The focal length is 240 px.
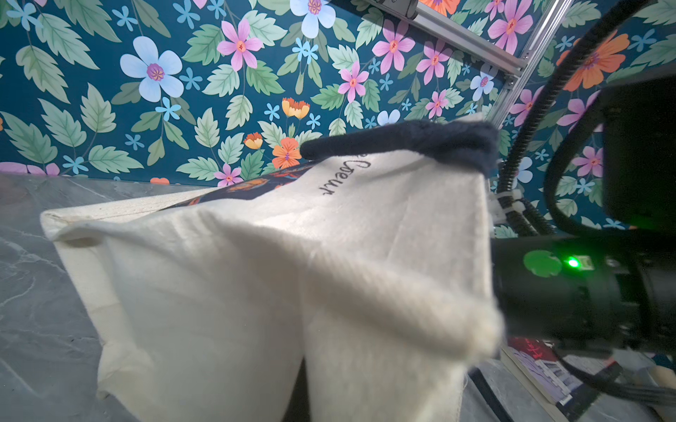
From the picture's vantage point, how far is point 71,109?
378 millimetres

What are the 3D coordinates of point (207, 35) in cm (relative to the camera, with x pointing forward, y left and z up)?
(39.4, 20.0, 27.8)

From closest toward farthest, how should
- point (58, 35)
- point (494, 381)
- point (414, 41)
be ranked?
1. point (494, 381)
2. point (58, 35)
3. point (414, 41)

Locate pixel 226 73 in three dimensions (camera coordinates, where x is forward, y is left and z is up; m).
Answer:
(0.430, 0.184, 0.239)

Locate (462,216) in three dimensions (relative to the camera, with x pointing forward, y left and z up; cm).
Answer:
(6.7, -3.9, -0.1)

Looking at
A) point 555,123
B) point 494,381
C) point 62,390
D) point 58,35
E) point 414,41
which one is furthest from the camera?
point 555,123

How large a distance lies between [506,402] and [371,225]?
0.36 metres

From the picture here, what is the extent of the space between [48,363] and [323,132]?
0.52 meters

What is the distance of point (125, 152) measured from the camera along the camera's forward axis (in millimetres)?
431

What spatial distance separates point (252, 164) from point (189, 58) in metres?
0.20

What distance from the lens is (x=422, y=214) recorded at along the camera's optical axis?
2.88 inches

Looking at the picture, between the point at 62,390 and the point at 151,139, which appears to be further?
the point at 151,139

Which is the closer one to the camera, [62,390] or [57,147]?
[62,390]

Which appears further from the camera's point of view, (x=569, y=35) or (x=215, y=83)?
(x=569, y=35)

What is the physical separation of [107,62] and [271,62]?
0.833ft

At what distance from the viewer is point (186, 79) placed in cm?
41.3

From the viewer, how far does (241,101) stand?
0.46 m

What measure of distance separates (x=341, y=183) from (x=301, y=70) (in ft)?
1.45

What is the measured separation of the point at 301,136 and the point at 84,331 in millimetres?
449

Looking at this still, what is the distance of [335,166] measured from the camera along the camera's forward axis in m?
0.13

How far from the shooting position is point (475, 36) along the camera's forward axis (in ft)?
1.71

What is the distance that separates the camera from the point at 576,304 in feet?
0.36

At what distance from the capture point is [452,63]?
56.5 centimetres
